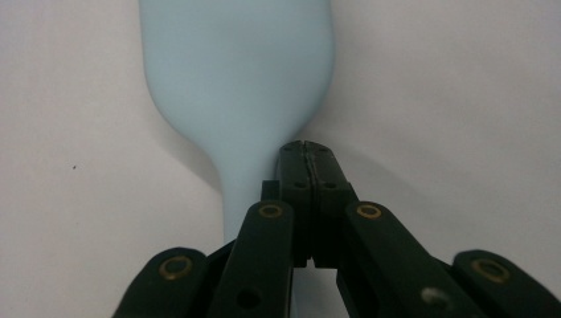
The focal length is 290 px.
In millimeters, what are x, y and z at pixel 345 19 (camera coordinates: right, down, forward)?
(31, -66, 135)

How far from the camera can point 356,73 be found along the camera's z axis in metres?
0.132

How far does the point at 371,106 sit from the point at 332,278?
7.7 centimetres

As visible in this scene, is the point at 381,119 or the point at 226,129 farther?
the point at 381,119

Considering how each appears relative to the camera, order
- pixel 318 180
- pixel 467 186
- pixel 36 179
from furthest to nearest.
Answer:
pixel 36 179, pixel 467 186, pixel 318 180

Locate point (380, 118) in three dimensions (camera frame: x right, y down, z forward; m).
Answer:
(0.045, -0.018, 0.128)

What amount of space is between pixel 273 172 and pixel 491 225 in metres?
0.094

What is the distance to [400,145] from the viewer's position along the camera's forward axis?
4.96 inches

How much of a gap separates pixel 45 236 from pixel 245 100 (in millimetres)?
125

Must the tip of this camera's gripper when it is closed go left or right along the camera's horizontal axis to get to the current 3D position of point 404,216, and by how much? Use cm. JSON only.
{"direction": "right", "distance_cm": 4.4}

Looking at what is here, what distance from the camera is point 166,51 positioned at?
0.298 ft

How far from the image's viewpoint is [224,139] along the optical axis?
0.311 feet

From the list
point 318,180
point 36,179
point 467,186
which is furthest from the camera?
point 36,179

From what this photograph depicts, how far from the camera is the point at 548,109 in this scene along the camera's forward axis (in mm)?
121

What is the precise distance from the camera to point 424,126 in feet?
0.413

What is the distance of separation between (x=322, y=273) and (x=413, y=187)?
0.053m

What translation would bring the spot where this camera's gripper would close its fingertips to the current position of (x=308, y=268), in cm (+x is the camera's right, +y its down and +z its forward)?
(0.3, 3.9, 0.8)

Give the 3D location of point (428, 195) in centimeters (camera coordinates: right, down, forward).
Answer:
(6.3, 1.6, 12.2)

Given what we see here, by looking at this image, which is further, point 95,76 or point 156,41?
point 95,76

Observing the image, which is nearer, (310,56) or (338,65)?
(310,56)

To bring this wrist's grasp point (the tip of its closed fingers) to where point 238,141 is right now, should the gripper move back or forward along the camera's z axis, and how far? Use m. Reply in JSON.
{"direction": "back", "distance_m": 0.018}

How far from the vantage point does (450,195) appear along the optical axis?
12.1 centimetres

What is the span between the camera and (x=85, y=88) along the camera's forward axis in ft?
0.476

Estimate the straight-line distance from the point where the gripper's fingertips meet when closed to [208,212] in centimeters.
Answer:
4.9

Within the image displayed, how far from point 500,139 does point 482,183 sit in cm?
2.1

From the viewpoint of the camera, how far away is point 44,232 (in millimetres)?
138

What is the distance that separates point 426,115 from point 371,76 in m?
0.030
